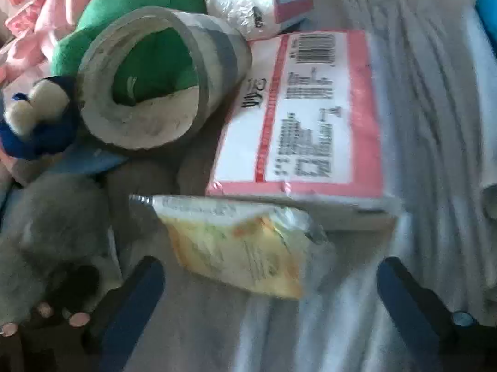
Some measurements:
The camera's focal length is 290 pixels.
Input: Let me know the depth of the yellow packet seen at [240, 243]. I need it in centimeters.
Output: 12.1 cm
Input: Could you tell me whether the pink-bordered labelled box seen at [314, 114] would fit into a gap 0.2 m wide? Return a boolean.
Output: true
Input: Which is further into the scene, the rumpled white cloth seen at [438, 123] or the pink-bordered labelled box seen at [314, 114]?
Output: the rumpled white cloth
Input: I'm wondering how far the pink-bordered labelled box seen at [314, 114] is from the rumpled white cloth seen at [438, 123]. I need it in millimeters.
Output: 92 mm
